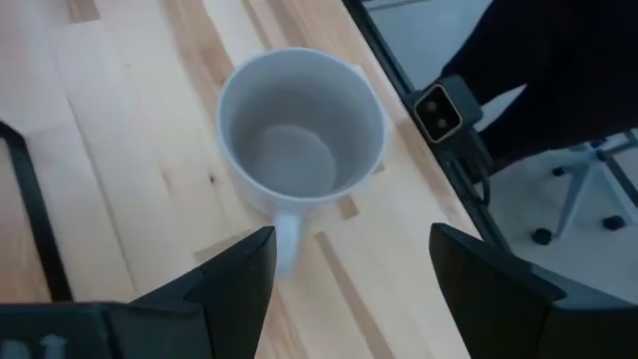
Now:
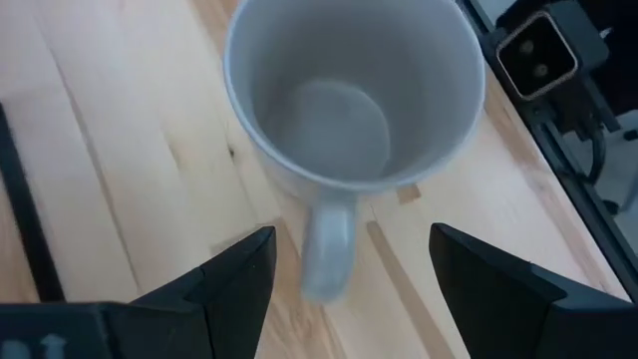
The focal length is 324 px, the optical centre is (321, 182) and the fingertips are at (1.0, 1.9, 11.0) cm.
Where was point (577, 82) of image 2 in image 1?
[464, 132]
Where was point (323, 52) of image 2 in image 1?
[284, 107]
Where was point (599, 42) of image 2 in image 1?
[475, 105]
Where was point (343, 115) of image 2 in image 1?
[297, 149]
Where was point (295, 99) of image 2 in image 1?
[263, 138]
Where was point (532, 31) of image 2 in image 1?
[434, 95]
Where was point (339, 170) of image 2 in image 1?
[296, 188]
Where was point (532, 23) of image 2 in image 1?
[433, 90]
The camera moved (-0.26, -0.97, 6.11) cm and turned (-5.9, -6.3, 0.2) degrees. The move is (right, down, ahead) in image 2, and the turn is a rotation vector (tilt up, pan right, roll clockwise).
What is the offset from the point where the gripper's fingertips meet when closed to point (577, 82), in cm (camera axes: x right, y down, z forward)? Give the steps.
Match in image 1: (464, 132)
Lens distortion: small
With the camera's turn undone = (464, 132) rotated by (5.9, 6.3, -0.2) degrees = (513, 93)
Disparity in x = 513 - 577 = -64 px
Pixels from centre = 513 - 321 = 192 px
Depth = (focal length * move right - pixels from centre * move ahead) / disparity = (324 * (-0.26) - 192 * 6.11) / (-64) = (-84.24 - 1173.12) / (-64) = -1257.36 / (-64) = 19.6 cm
Right of the camera ≈ 15.7 cm
Down from the camera ≈ -6.1 cm
From the fingertips = (right, down, depth) - fingertips = (15.7, -6.1, 19.6) - (1.0, 1.9, 11.0) = (14.7, -8.0, 8.6) cm
Would the fingertips close on that exact spot? no
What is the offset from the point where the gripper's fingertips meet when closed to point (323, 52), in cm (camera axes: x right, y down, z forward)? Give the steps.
Match in image 1: (284, 107)
Lens distortion: small
With the camera's turn undone = (284, 107) rotated by (5.9, 6.3, -0.2) degrees = (319, 72)
Disparity in y = 72 - 52 = 20 px
Pixels from centre = 72 - 182 = -110 px
Depth = (focal length * move down - pixels from centre * move ahead) / disparity = (324 * (-0.97) - (-110) * 6.11) / 20 = (-314.28 - (-672.1)) / 20 = 357.82 / 20 = 17.9 cm
Right of the camera = (x - centre x) * depth / focal length = (323 - 321) * 17.9 / 324 = 0.1 cm
Down from the camera = (y - centre y) * depth / focal length = (52 - 182) * 17.9 / 324 = -7.2 cm
From the fingertips = (right, down, depth) - fingertips = (0.1, -7.2, 17.9) - (1.0, 1.9, 11.0) = (-0.9, -9.1, 6.9) cm
Would the fingertips close on that exact spot? no
